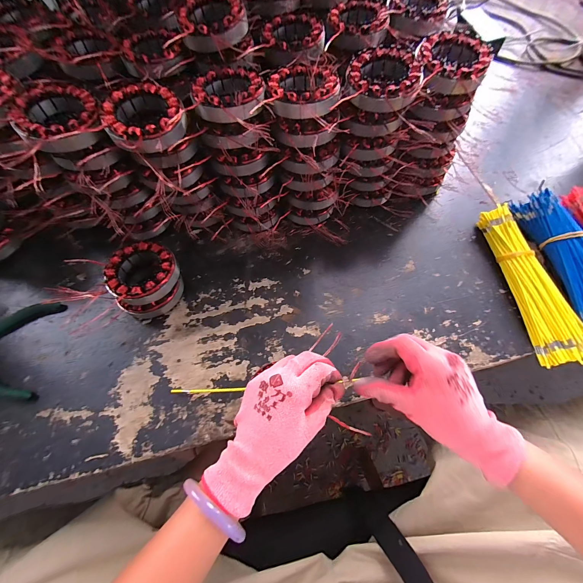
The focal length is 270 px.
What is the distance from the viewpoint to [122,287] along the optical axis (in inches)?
13.17

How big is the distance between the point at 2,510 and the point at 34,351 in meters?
0.75

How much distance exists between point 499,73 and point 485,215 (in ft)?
1.57

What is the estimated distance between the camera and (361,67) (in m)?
0.33

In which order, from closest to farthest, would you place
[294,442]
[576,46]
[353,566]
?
[294,442] < [353,566] < [576,46]

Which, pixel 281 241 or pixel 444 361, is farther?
pixel 281 241

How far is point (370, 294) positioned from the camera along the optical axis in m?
0.40

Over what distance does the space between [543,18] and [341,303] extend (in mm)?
1061

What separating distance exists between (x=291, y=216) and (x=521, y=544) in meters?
0.51

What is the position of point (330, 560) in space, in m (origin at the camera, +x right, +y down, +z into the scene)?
(0.050, 0.351, 0.353)

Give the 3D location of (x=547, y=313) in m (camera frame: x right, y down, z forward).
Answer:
(0.339, 0.028, 0.359)

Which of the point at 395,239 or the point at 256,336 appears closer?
the point at 256,336

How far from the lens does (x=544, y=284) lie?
0.37 metres

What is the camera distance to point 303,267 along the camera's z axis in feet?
1.39

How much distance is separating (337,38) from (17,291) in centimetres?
60.3

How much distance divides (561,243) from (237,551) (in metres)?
0.85

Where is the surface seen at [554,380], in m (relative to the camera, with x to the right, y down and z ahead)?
(0.833, 0.283, 0.859)

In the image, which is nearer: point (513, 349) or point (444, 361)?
point (444, 361)

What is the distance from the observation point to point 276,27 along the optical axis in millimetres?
385

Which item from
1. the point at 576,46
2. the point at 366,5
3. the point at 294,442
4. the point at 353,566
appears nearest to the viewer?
the point at 294,442

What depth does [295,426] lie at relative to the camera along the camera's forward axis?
0.24 meters

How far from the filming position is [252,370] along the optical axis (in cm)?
35.0

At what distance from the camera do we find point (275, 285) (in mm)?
409
